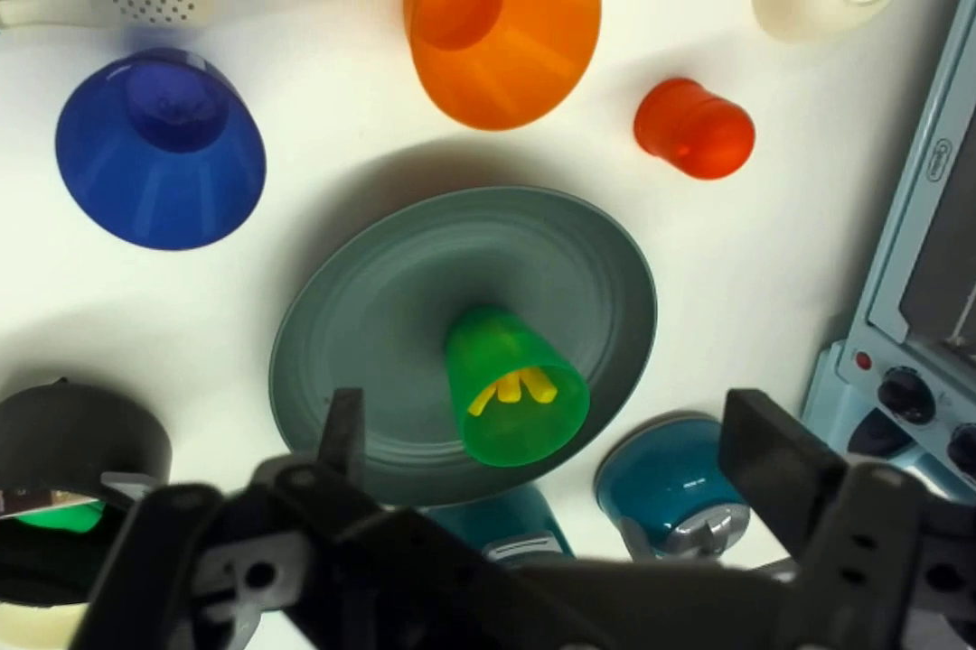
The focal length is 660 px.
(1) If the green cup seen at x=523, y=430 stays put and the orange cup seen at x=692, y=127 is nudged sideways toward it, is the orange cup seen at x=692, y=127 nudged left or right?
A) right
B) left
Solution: B
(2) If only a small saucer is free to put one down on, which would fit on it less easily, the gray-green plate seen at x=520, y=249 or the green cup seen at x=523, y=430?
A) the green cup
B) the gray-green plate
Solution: B
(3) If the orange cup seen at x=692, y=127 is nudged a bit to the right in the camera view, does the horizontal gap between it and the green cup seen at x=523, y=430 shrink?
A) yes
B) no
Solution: B
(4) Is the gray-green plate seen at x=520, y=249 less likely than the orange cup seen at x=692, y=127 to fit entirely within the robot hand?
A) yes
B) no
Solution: A
